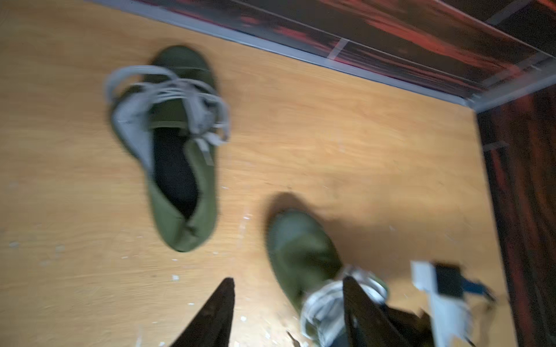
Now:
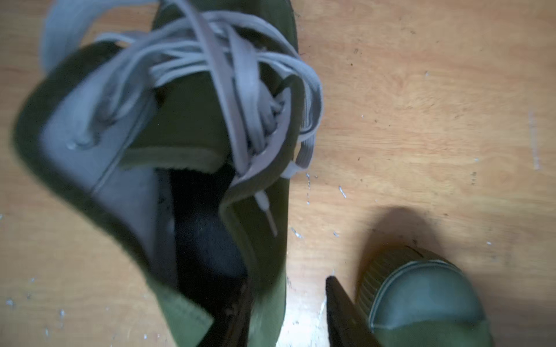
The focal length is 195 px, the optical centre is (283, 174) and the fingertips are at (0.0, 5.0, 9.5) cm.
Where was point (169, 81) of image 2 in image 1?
[162, 101]
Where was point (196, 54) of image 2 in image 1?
[176, 92]
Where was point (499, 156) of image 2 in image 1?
[324, 146]
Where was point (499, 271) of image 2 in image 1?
[333, 201]
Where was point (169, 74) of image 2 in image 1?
[162, 98]
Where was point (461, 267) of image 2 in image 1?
[314, 200]
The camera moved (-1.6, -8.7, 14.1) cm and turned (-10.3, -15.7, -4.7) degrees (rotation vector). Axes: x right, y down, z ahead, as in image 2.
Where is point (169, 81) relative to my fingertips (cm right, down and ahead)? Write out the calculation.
In image 1: (162, 101)
Lens distortion: small
Corrected for the turn = (162, 101) rotated by (10.3, 15.7, 4.7) degrees = (227, 62)
Shift in x = 227 - 169 = 58 px
Pixels from centre = 227 - 283 = -56 px
Depth = (focal length * move right - pixels from centre * move ahead) / shift = (195 * (-1.6) - (-56) * 14.1) / 58 = (-312 - (-789.6)) / 58 = 477.6 / 58 = 8.2 cm
Right of the camera ≈ -4.8 cm
Down from the camera ≈ -3.7 cm
Offset = (right, down, depth) - fingertips = (-4.8, -3.7, 8.2) - (0.0, 5.0, 9.5) = (-4.8, -8.7, -1.3) cm
Would the fingertips close on that exact spot? no
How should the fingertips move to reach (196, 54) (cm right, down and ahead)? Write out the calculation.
In image 1: (176, 92)
Lens distortion: small
Corrected for the turn = (176, 92) rotated by (10.3, 15.7, 4.7) degrees = (239, 52)
Shift in x = 239 - 196 = 43 px
Pixels from centre = 239 - 283 = -44 px
Depth = (focal length * move right - pixels from centre * move ahead) / shift = (195 * (-1.6) - (-44) * 14.1) / 43 = (-312 - (-620.4)) / 43 = 308.4 / 43 = 7.2 cm
Right of the camera ≈ -3.2 cm
Down from the camera ≈ -4.2 cm
Offset = (right, down, depth) - fingertips = (-3.2, -4.2, 7.2) - (0.0, 5.0, 9.5) = (-3.2, -9.2, -2.3) cm
Would the fingertips close on that exact spot? no
